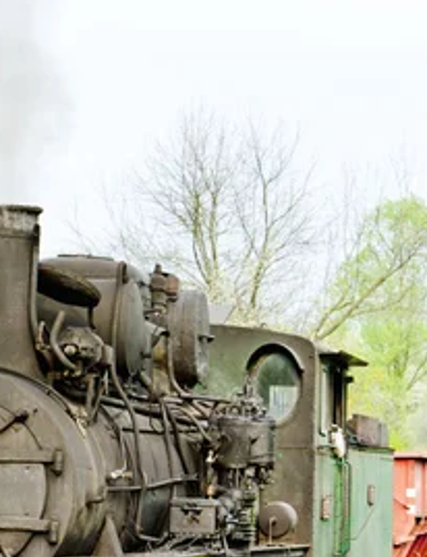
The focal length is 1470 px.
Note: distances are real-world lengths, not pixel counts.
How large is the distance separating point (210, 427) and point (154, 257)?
19479 mm

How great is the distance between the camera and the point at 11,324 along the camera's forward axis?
8.41m

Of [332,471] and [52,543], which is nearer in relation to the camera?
[52,543]

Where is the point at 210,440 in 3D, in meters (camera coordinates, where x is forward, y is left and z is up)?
(10.72, 0.02, -1.18)

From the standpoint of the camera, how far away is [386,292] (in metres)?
38.1

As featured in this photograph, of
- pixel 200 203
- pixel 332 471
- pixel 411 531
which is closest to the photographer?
pixel 332 471

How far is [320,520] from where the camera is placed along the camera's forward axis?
12.3 m

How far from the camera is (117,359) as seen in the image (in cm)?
920

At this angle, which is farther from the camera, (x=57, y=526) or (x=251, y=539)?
(x=251, y=539)

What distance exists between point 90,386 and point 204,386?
157 inches

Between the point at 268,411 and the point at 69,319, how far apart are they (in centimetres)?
398

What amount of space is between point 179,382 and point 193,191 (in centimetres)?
1983

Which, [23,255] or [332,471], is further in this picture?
[332,471]

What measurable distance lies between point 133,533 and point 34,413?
146cm

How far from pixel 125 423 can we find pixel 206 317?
6.24ft

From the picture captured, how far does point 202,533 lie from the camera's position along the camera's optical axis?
9738mm

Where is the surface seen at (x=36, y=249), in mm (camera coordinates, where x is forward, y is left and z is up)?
(8498, 1025, 168)

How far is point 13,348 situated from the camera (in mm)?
8385

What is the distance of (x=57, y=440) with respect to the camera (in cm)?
794

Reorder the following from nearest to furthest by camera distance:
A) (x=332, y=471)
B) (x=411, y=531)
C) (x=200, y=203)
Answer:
(x=332, y=471) → (x=411, y=531) → (x=200, y=203)

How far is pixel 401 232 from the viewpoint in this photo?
37.6m

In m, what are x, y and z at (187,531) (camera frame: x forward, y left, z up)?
(9.76, 0.17, -1.69)

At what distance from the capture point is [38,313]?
875 centimetres
